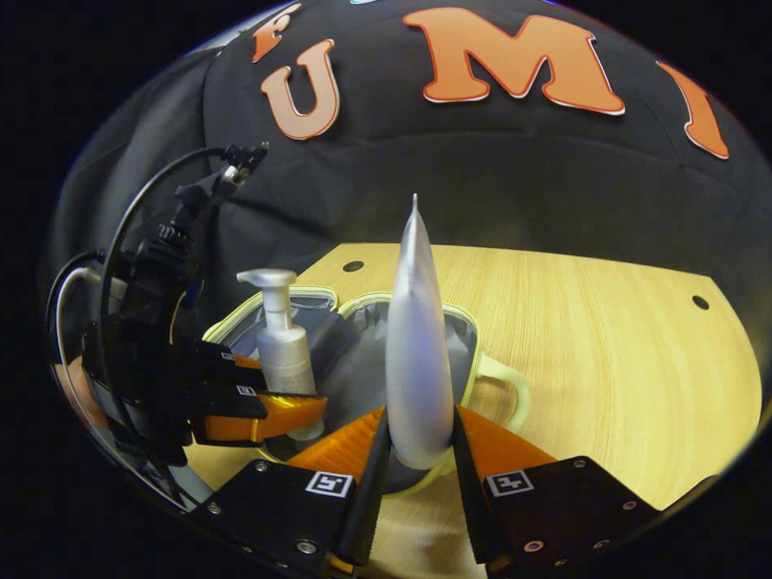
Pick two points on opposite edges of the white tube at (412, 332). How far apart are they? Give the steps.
Physical span ≈ 2.5 cm
Edge pixels: (386, 333), (444, 331)
Span in the image = sqrt((444 - 386)^2 + (333 - 331)^2) = 58 px
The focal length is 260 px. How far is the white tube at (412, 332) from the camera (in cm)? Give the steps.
Distance = focal length * physical span / span in the image = 260 * 2.5 / 58 = 11.2 cm
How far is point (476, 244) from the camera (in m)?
0.60
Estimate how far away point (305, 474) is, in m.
0.07
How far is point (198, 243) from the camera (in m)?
0.59
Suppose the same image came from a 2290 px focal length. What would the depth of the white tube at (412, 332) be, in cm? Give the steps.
Distance = focal length * physical span / span in the image = 2290 * 2.5 / 58 = 98.7 cm
